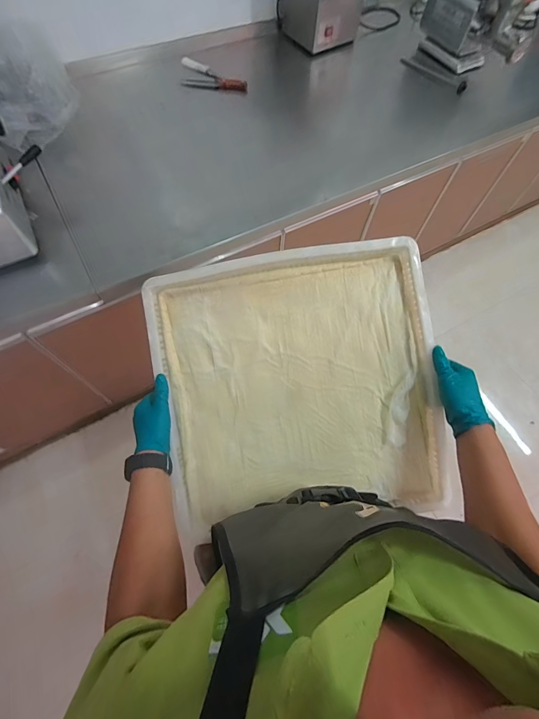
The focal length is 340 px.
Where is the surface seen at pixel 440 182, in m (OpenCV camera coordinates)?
(0.699, -0.722, 1.400)

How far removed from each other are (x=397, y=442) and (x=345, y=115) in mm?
1581

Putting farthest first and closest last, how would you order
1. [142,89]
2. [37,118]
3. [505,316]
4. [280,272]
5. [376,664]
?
[505,316] > [142,89] > [37,118] > [280,272] > [376,664]

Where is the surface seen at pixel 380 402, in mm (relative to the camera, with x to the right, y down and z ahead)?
(200, 78, 618)

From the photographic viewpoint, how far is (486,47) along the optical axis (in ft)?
4.388

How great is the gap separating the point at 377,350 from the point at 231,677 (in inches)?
19.94

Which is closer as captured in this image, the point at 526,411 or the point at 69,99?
the point at 69,99

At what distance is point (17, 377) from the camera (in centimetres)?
134.1

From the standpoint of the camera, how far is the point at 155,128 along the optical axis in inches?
53.16

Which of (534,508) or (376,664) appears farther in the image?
(534,508)

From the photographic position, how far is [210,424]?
0.626m

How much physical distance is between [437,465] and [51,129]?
1.516 m

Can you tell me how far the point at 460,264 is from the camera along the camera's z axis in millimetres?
1868

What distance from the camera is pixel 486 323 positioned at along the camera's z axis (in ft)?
5.917

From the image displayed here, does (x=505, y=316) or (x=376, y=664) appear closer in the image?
(x=376, y=664)

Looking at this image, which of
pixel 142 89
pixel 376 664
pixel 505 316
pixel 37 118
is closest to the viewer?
pixel 376 664

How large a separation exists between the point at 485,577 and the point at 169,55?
182.8cm

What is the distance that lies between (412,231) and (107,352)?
1.390 metres

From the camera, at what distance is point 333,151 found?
1580mm

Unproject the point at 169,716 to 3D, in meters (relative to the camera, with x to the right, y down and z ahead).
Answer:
(-0.057, 0.204, 0.196)

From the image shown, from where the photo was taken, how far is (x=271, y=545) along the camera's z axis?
13.15 inches

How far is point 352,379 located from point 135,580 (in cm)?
43.8

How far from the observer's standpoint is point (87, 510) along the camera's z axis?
146.5 centimetres
